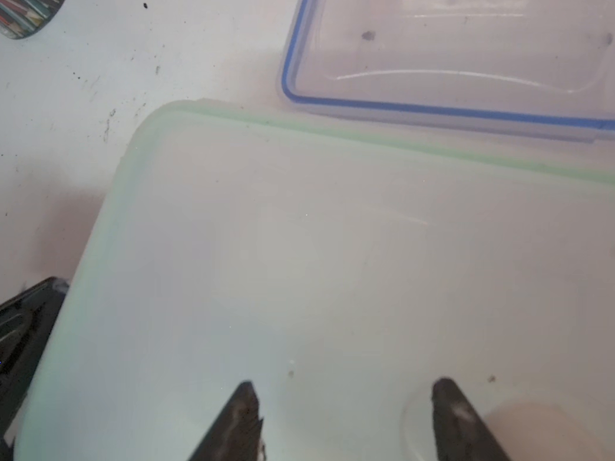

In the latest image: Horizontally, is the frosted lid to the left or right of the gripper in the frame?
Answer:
Right
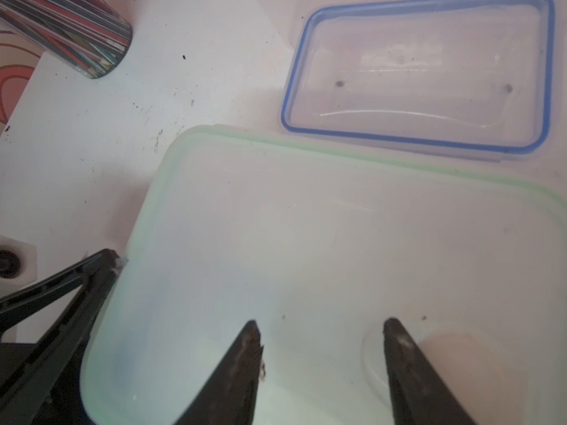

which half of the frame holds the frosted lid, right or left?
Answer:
Right
